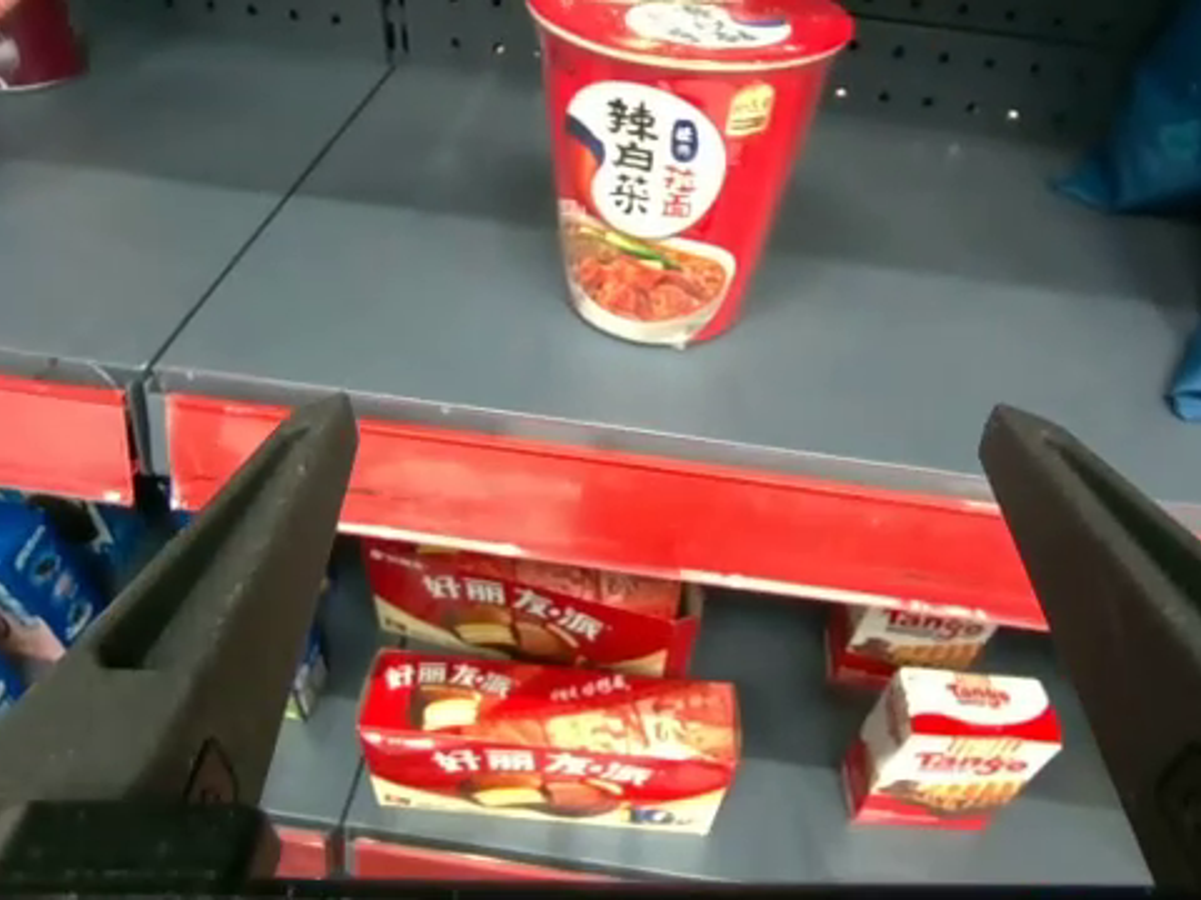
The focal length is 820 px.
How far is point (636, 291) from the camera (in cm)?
29.0
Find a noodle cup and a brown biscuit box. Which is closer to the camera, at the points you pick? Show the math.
Noodle cup: at (1, 41), depth ~ 40.0 cm
Brown biscuit box: at (501, 738), depth ~ 51.6 cm
Comparison: 40.0 < 51.6
Answer: noodle cup
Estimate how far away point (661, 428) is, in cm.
27.6
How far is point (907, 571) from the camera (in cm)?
27.6
